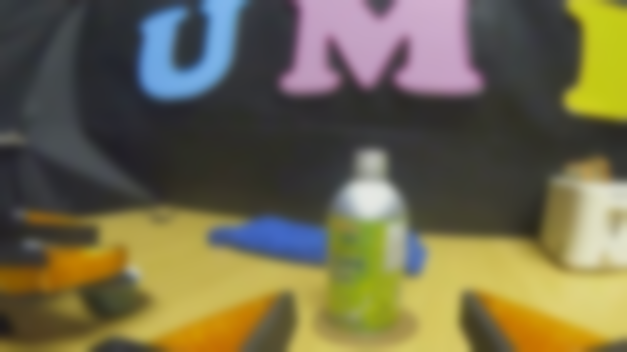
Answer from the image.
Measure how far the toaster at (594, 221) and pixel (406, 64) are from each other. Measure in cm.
around 41.6 cm
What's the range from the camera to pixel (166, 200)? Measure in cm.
around 74.5 cm
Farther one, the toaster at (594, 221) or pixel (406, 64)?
pixel (406, 64)
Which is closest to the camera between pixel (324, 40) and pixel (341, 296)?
pixel (341, 296)
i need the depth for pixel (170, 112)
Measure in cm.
around 65.3 cm
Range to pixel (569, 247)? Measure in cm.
around 32.2 cm
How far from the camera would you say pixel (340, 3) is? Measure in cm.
around 48.8 cm
